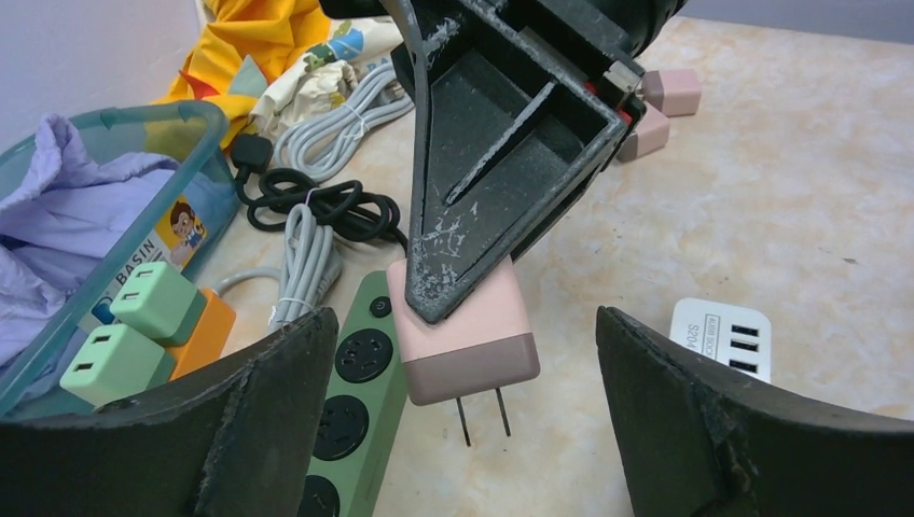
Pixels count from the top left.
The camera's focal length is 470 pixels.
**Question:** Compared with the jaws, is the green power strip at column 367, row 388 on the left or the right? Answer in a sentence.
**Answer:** The green power strip at column 367, row 388 lies to the gripper's left.

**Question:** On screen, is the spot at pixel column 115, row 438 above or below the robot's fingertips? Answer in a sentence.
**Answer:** In the photo, the spot at pixel column 115, row 438 is below the robot's fingertips.

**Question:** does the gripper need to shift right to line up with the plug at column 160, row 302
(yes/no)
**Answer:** no

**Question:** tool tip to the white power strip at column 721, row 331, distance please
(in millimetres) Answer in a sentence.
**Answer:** The white power strip at column 721, row 331 is located 170 millimetres from the end effector's fingertips.

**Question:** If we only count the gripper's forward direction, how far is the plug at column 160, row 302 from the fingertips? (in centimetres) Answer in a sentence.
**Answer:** The remaining forward travel before the fingers are even with the plug at column 160, row 302 is 8.7 centimetres.

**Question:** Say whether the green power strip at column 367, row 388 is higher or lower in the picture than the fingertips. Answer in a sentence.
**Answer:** The green power strip at column 367, row 388 is lower in the picture.

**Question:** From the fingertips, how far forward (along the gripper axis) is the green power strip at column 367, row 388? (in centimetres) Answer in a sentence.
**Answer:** The fingertips would draw level with the green power strip at column 367, row 388 after a forward move of 3.4 centimetres.

